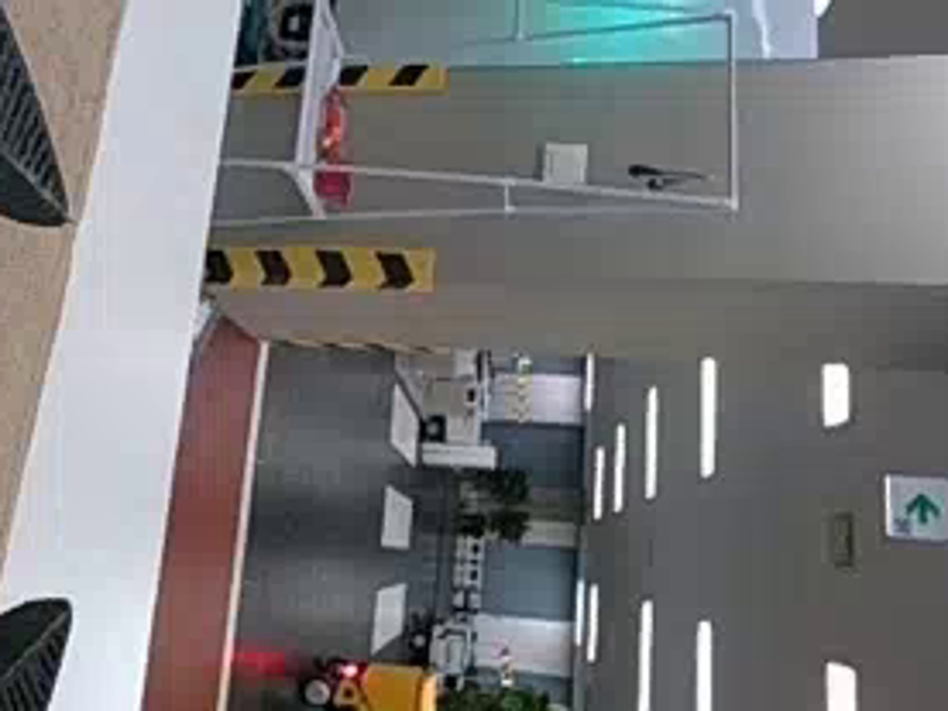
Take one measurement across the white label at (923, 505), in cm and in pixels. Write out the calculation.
Physical size: about 22.1 cm
Edge pixels: (923, 479), (923, 540)
Apparent size = 540 - 479 = 61 px
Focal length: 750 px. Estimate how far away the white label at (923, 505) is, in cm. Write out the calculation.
Distance from the camera = focal length * physical size / apparent size = 750 * 22.1 / 61 = 271.7 cm
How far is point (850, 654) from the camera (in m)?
3.46
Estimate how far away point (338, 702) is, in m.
4.05
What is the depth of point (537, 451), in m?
14.58
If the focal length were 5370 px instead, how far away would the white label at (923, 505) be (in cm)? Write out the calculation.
Distance from the camera = focal length * physical size / apparent size = 5370 * 22.1 / 61 = 1945.5 cm
